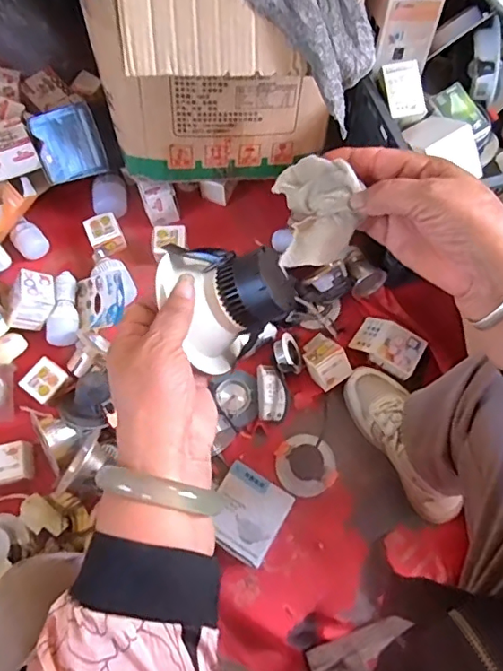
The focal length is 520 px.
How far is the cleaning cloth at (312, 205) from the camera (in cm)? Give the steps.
Opposite edges: (315, 155), (315, 266)
Real span ≈ 7.6 cm
Apparent span = 266 - 155 = 111 px
Distance from the camera = focal length * real span / apparent span = 520 * 7.6 / 111 = 35.6 cm
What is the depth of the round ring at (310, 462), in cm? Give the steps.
Opposite edges: (306, 433), (306, 498)
Real span ≈ 9.8 cm
Apparent span = 498 - 433 = 65 px
Distance from the camera = focal length * real span / apparent span = 520 * 9.8 / 65 = 78.4 cm
